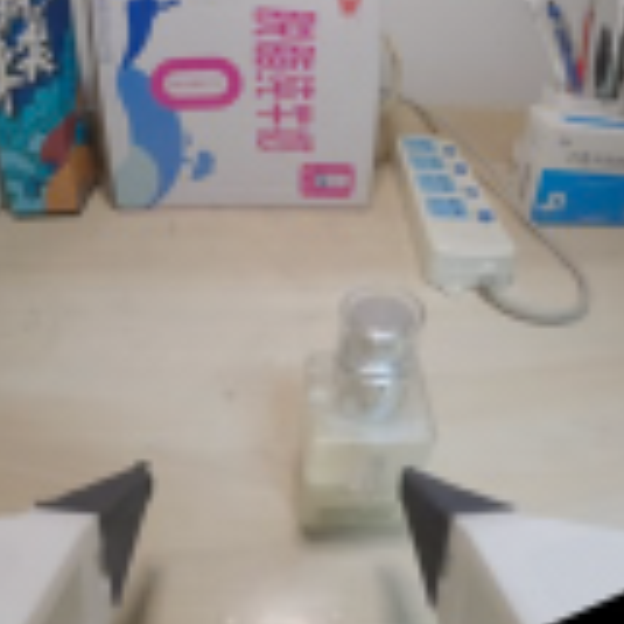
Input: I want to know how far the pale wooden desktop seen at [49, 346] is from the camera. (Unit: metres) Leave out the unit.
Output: 0.293
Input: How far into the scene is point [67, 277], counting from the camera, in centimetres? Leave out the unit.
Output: 34.6
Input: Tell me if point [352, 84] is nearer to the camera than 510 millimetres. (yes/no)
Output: Yes.
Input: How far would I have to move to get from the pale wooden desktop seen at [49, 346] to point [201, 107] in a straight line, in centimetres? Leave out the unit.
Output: 21.0
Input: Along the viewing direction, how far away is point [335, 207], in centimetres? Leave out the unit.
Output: 42.5
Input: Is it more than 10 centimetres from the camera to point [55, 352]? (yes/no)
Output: Yes.
